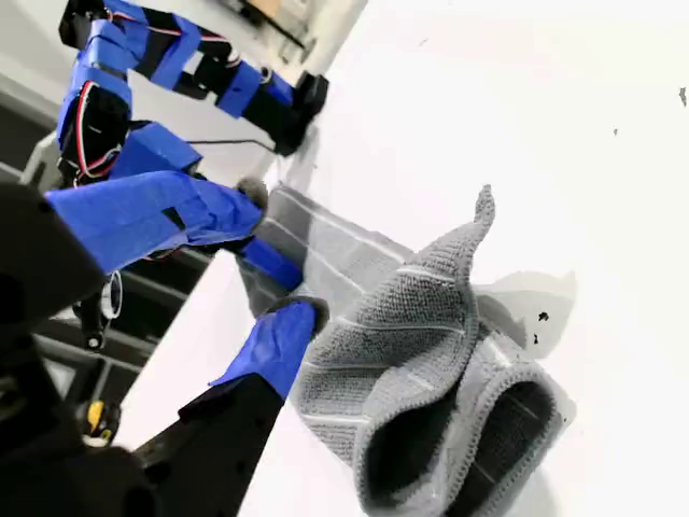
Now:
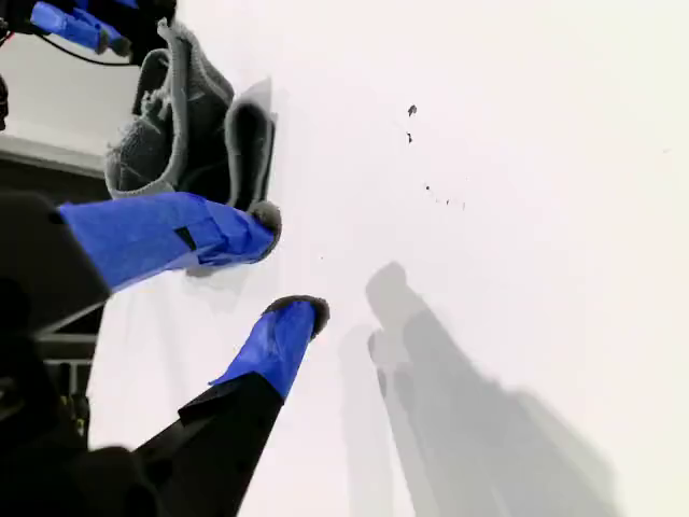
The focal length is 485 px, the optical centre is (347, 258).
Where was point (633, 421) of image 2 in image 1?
out of view
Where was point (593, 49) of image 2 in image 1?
out of view
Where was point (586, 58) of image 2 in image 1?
out of view
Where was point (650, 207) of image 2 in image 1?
out of view
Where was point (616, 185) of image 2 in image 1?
out of view
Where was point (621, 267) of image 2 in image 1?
out of view
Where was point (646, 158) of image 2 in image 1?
out of view
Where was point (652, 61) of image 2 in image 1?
out of view
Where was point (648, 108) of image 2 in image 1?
out of view
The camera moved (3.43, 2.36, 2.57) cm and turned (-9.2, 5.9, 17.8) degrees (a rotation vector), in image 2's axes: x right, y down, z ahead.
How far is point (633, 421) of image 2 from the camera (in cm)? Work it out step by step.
In image 1: out of view, so can't triangulate
Estimated depth ≈ 9.5 cm
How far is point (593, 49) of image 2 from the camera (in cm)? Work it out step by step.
In image 1: out of view, so can't triangulate
Estimated depth ≈ 11.4 cm
